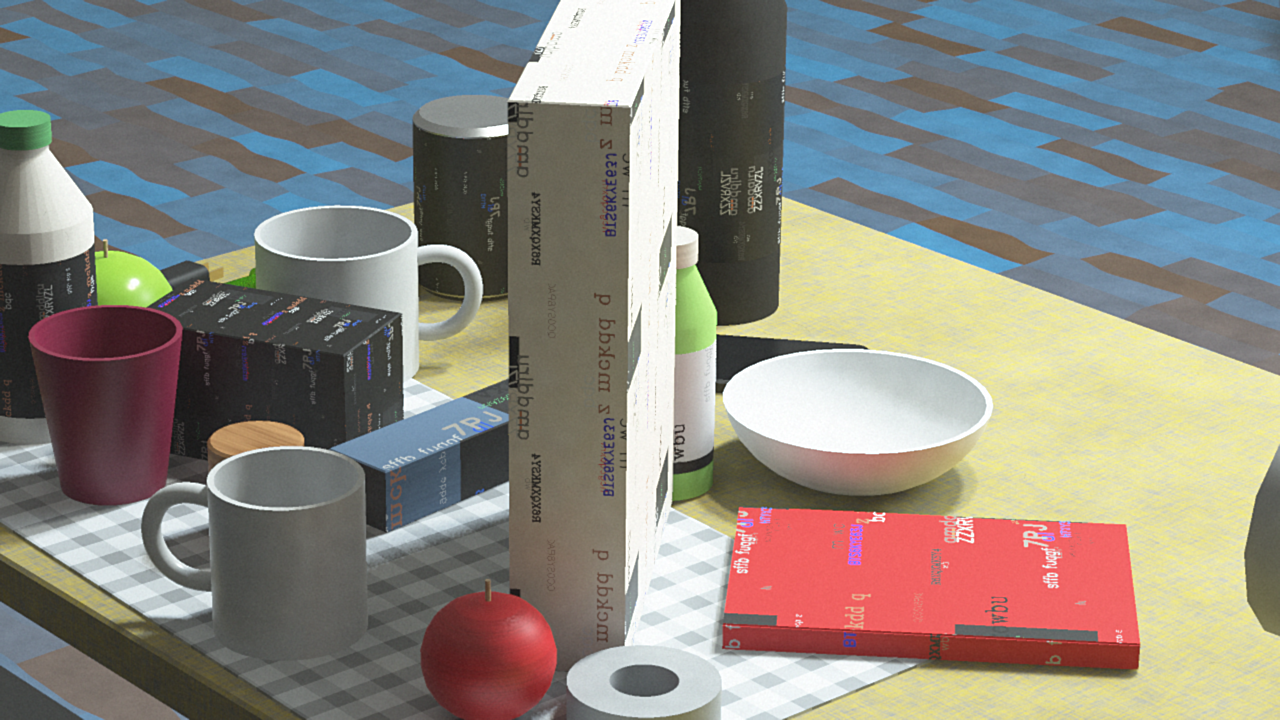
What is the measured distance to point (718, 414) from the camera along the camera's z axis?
1.84 m

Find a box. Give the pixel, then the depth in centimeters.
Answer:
[281, 365], 172.9 centimeters

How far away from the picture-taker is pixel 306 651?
1556mm

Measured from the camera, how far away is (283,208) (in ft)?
13.17

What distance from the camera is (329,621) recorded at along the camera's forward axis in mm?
1556

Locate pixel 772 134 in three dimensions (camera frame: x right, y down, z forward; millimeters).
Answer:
(78, -132, 1937)

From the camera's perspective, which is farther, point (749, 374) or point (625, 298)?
point (749, 374)

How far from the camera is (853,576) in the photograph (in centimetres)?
161.7

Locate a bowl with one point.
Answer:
(857, 418)

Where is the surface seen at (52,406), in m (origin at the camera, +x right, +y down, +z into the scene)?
(-0.302, 0.024, 1.699)

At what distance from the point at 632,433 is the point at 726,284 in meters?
0.45

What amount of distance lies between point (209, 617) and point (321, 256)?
1.209ft

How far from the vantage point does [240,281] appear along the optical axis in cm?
198.6

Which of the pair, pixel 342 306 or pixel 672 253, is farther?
pixel 342 306

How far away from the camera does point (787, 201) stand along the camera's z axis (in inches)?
85.65

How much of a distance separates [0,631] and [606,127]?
1.65 meters

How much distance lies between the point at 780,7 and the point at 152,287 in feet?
1.30

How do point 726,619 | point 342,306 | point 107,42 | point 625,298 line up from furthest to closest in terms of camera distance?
1. point 107,42
2. point 342,306
3. point 726,619
4. point 625,298

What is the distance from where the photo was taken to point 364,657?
1560 mm
